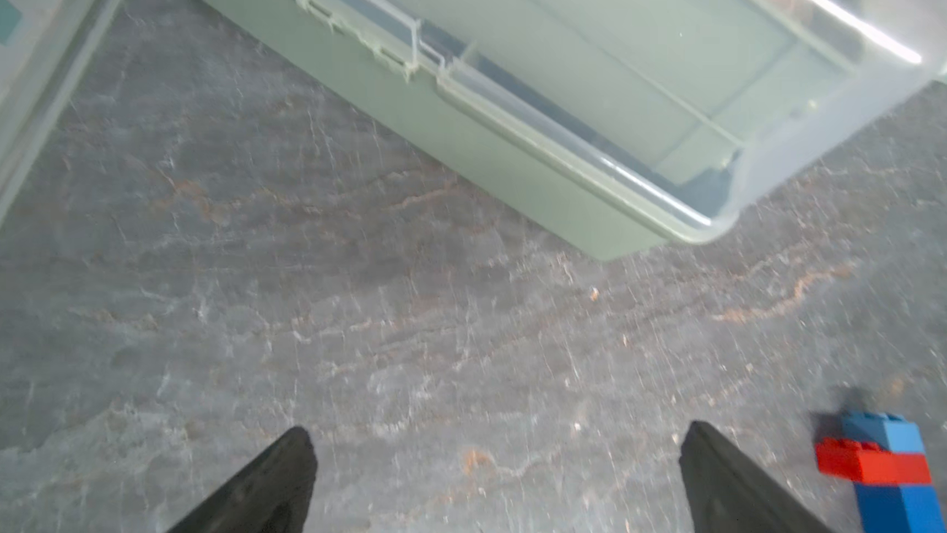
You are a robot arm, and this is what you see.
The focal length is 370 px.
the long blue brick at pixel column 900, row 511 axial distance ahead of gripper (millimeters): 92
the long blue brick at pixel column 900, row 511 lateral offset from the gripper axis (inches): right by 11.6
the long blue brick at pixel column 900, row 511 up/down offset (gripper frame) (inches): down by 7.7
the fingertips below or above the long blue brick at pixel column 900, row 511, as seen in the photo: above
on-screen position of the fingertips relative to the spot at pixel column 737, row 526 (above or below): above
